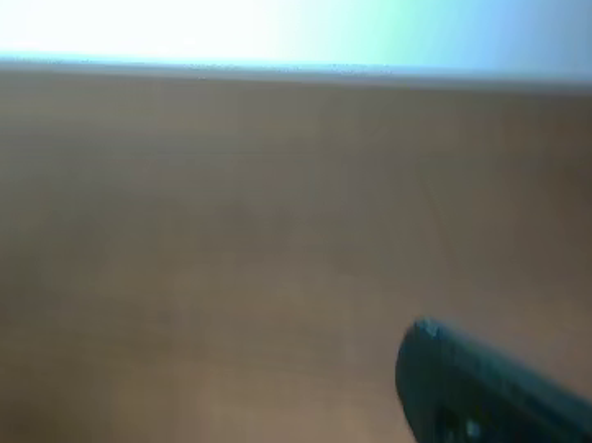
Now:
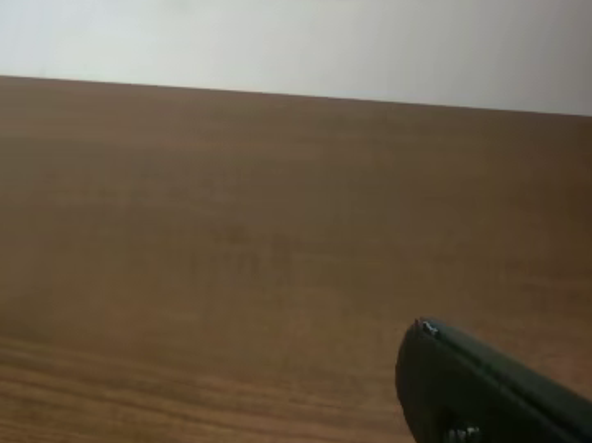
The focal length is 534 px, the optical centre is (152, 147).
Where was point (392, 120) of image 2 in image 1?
[395, 94]
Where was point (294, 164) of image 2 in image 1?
[301, 144]
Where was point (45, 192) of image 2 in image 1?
[73, 179]
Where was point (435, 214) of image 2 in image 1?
[430, 191]
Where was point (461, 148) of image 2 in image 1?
[459, 122]
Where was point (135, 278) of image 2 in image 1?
[160, 260]
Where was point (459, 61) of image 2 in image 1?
[461, 35]
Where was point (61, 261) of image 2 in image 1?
[94, 246]
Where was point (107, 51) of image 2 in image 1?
[121, 33]
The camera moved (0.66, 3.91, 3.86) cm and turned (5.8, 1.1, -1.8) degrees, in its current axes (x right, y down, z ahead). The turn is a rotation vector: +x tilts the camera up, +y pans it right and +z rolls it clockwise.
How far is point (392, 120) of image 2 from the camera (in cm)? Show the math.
In image 1: (395, 94)
Lens distortion: small
With the camera's turn undone = (395, 94) rotated by (-5.8, -1.1, 1.8) degrees = (382, 156)
Disparity in y = 156 − 120 = 36 px
Pixels from centre = 156 − 147 = 9 px
Depth = (focal length × move down − pixels from centre × move ahead) / disparity = (534 × 3.91 − 9 × 3.86) / 36 = (2087.94 − 34.74) / 36 = 2053.2 / 36 = 57.0 cm
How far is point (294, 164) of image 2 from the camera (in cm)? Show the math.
In image 1: (301, 144)
Lens distortion: small
With the camera's turn undone = (301, 144) rotated by (-5.8, -1.1, 1.8) degrees = (290, 203)
Disparity in y = 203 − 164 = 39 px
Pixels from centre = 203 − 147 = 56 px
Depth = (focal length × move down − pixels from centre × move ahead) / disparity = (534 × 3.91 − 56 × 3.86) / 39 = (2087.94 − 216.16) / 39 = 1871.78 / 39 = 48.0 cm
